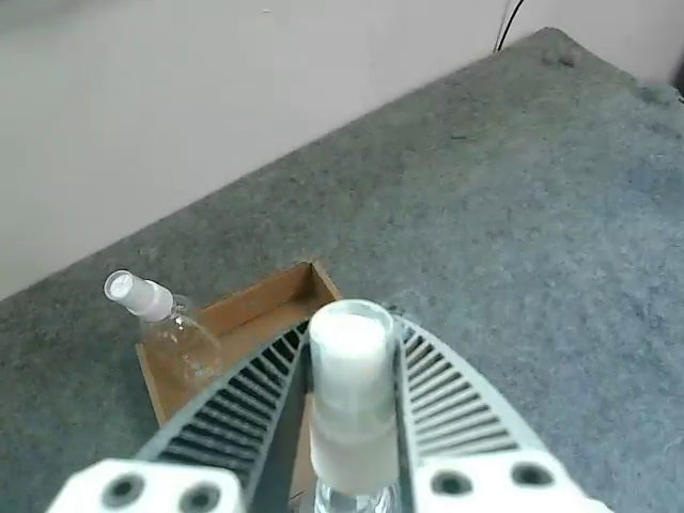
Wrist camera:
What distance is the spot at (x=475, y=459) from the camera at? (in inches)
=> 3.1 inches
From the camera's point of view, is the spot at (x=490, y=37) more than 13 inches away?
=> yes
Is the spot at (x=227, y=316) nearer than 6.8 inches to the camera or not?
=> no
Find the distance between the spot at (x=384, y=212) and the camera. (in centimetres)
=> 47.5 centimetres
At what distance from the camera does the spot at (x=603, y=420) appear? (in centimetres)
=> 35.4 centimetres
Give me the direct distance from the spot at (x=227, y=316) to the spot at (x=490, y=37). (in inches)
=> 18.8 inches
